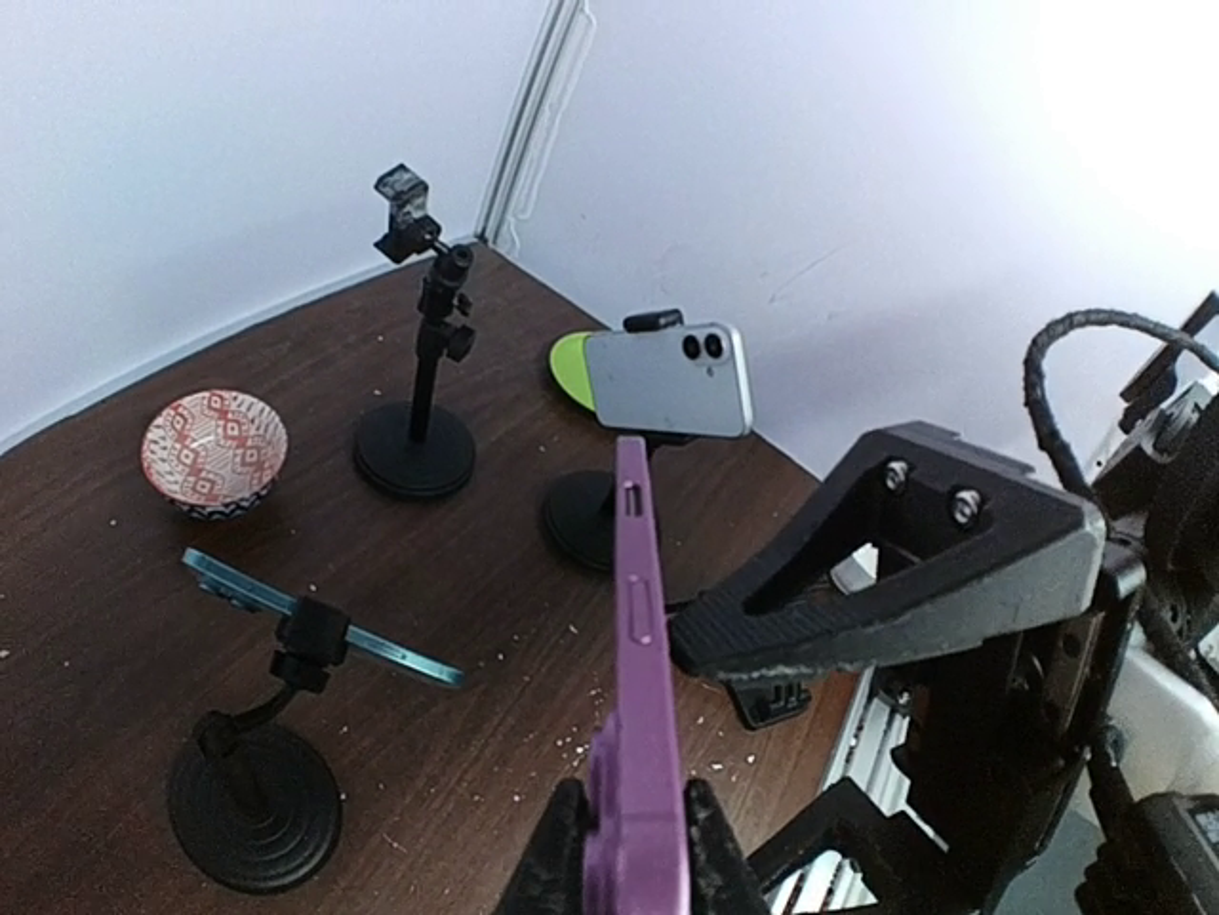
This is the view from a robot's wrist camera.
- How far should the jaws open to grab the silver phone at pixel 675,380? Measure in centimeters. Roughly is fine. Just the number.
= 7
- What's the distance between the patterned bowl at pixel 214,448 and the stand at pixel 256,805? Measure in centimeters. Roughly is fine. Just the number.
= 30
- Out of the stand at pixel 256,805 and the silver phone at pixel 675,380, which one is the farther away?
= silver phone
- At what distance from the camera does the patterned bowl appear? Measure in centimeters. Roughly is fine. Just the number.
= 46
